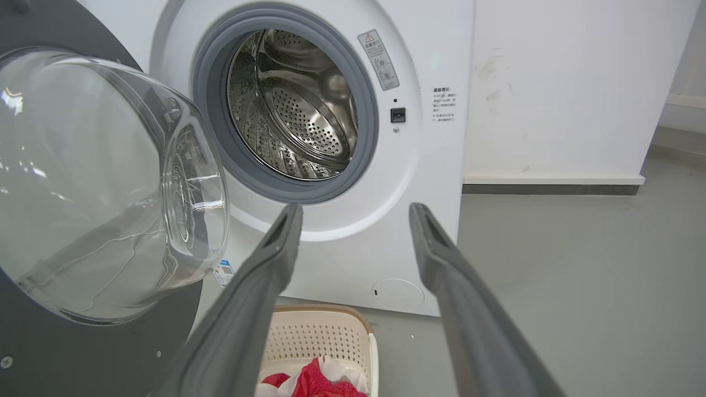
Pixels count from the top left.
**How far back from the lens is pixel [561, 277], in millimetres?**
681

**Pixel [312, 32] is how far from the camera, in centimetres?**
37.9

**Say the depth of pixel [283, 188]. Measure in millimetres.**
563

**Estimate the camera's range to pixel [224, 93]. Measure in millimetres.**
533

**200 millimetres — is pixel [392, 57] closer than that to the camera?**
No

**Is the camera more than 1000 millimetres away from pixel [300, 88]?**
No

